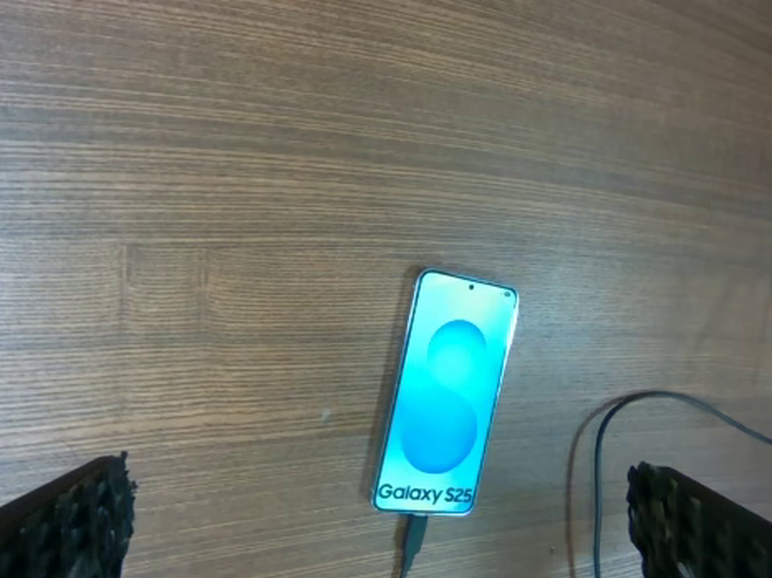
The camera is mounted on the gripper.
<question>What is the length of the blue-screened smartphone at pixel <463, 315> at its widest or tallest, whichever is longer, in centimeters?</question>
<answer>I'd guess 14.5 centimeters.</answer>
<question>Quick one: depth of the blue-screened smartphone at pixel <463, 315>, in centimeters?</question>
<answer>It's roughly 32.4 centimeters from the lens.</answer>
